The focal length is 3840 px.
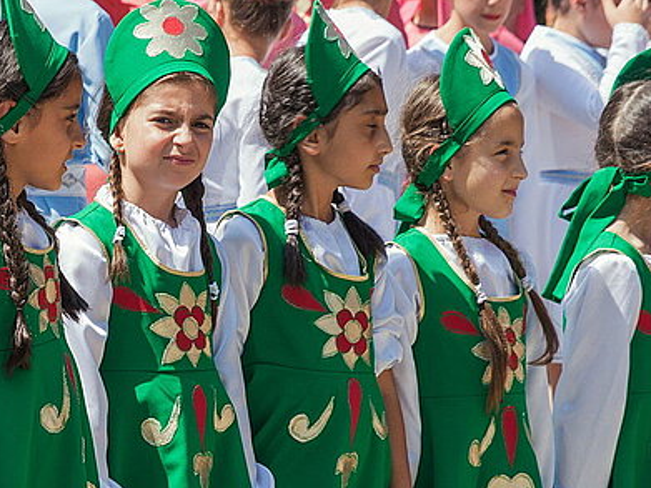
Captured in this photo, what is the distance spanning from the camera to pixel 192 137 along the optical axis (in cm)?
854

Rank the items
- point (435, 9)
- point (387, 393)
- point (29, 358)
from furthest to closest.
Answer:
point (435, 9)
point (387, 393)
point (29, 358)

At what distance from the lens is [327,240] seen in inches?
362

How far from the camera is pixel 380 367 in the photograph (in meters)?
9.27

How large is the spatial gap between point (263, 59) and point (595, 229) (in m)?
1.50

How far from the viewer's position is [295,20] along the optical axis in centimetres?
1323

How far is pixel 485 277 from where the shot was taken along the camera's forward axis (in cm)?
976

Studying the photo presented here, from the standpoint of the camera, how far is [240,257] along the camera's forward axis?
29.1 feet

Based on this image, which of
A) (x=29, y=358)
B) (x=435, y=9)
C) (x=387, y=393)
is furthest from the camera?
(x=435, y=9)

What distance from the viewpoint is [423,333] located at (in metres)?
9.62

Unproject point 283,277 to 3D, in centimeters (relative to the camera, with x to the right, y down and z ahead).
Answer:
(-10, 8, 899)

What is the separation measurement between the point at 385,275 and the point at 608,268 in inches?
33.2

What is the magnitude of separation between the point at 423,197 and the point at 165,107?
1.54 meters

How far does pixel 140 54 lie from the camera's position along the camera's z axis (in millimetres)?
8666

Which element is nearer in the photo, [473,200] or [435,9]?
[473,200]

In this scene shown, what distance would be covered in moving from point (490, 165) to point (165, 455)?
1804 millimetres

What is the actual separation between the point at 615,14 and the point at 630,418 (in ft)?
12.4

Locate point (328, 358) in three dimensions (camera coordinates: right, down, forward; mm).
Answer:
(8, 269, 8998)

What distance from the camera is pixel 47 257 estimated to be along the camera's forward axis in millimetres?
7919

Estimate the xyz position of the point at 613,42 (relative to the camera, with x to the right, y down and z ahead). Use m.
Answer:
(0.99, -0.69, 13.27)

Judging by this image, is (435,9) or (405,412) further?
(435,9)

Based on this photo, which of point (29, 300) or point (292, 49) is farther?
point (292, 49)

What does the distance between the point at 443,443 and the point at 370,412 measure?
465 mm
